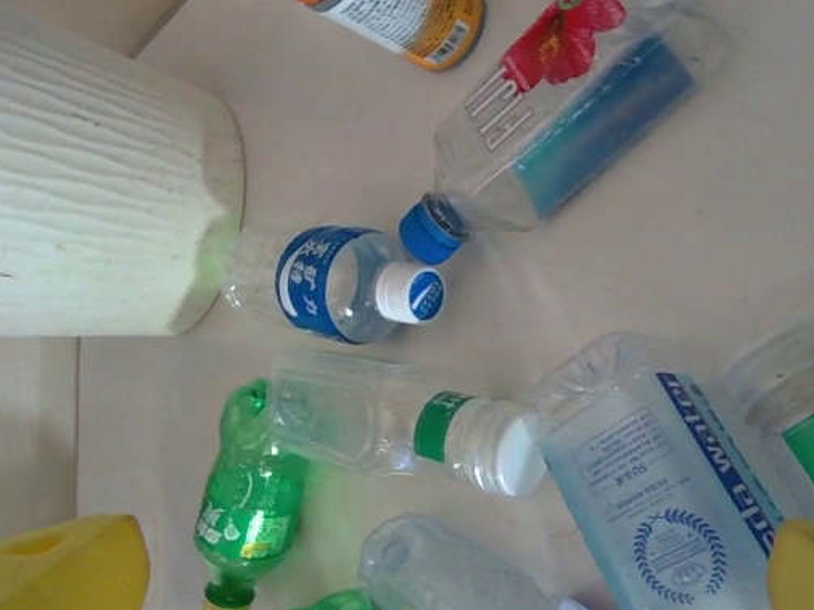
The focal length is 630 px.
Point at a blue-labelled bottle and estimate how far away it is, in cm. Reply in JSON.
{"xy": [346, 285], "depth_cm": 32.2}
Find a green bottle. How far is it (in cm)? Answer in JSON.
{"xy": [246, 527], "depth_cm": 37.4}
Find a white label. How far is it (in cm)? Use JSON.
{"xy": [385, 7], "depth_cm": 30.3}
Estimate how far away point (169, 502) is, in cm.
54.8
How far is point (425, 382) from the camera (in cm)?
30.9
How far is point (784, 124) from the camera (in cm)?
23.7
